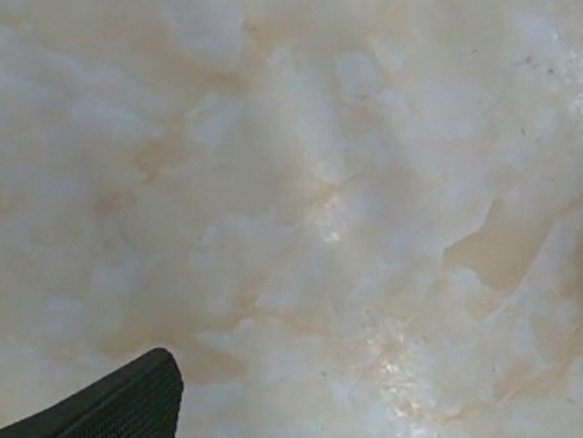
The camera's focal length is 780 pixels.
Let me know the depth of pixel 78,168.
26.9 centimeters or so.
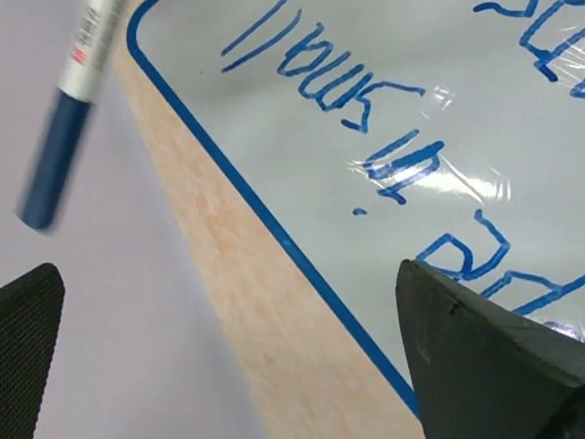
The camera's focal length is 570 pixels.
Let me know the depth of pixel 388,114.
25.0 centimeters or so.
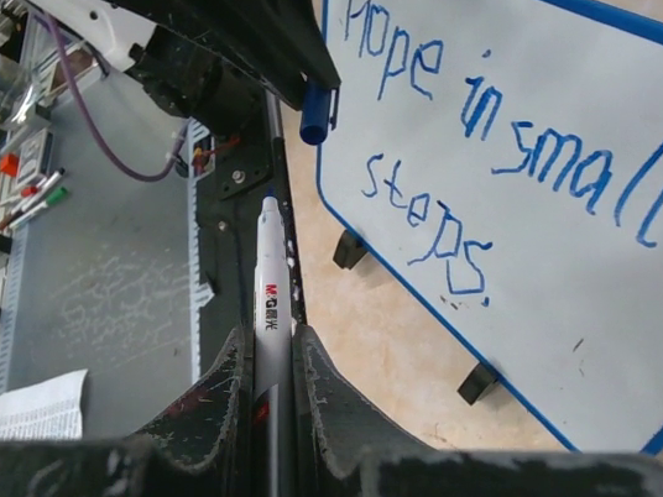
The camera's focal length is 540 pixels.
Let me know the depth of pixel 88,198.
72.1 centimeters or so.
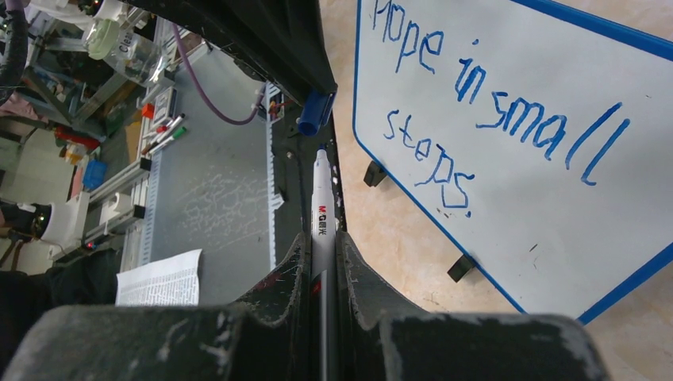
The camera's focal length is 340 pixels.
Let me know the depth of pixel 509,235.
26.2 centimeters or so.
